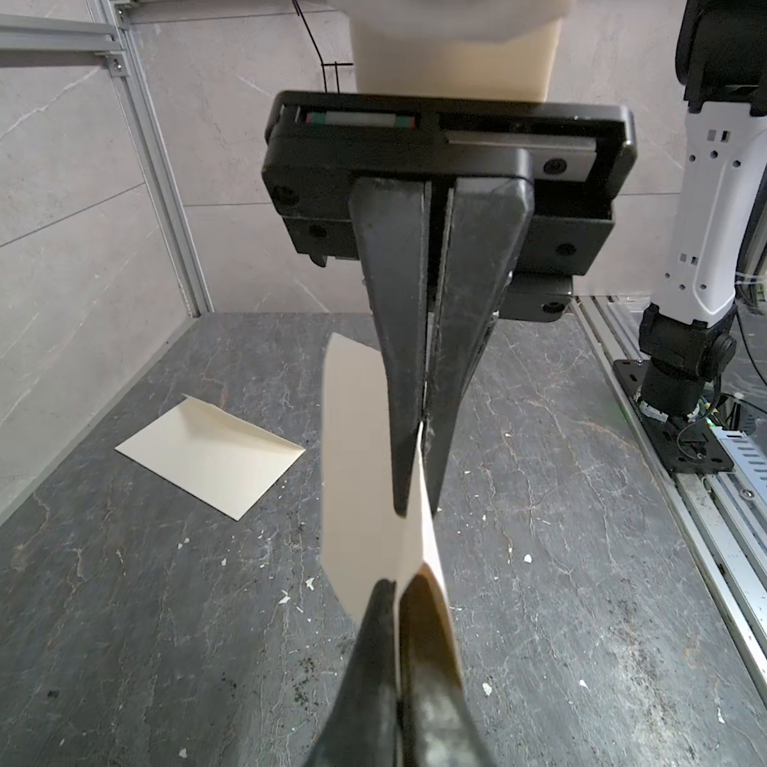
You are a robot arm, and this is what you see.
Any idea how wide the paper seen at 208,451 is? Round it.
0.11 m.
